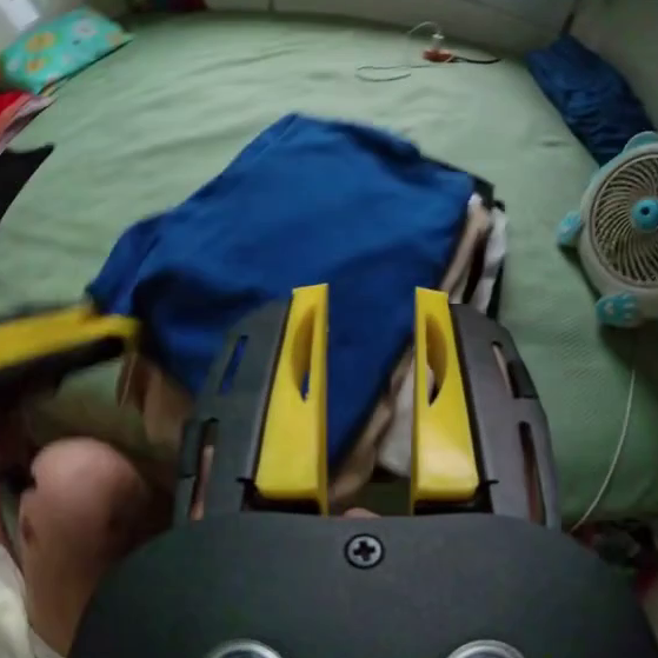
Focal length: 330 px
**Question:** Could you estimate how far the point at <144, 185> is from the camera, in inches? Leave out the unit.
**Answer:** 21.5

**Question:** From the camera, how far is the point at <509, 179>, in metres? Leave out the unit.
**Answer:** 0.583

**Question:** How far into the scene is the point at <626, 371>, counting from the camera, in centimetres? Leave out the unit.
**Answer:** 37.8

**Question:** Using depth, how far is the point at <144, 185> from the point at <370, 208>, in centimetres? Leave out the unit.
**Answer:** 51.2

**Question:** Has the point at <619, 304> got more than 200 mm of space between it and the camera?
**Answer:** Yes.

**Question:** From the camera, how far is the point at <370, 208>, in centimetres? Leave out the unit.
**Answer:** 26.4

